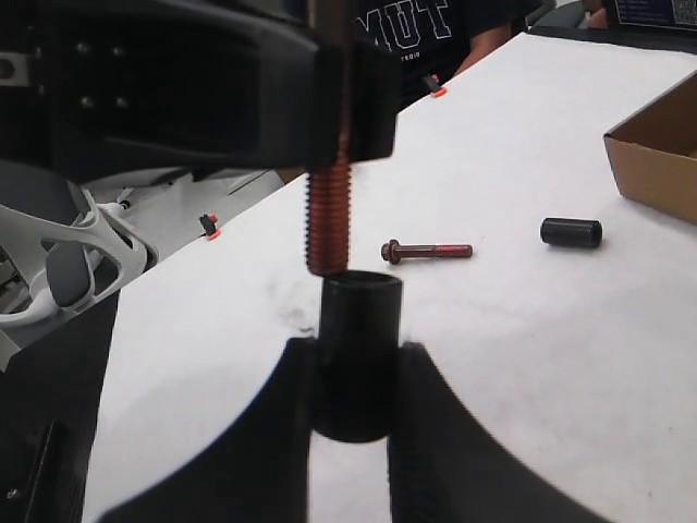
Seen from the camera, the sleeve near x=357, y=354 lies at a depth of 106 mm.
The straight-line distance between the sleeve near x=357, y=354 and the spot at pixel x=163, y=154 is 57 mm.
The distance between the camera and the spot at pixel x=162, y=21 comes out to 95 mm.
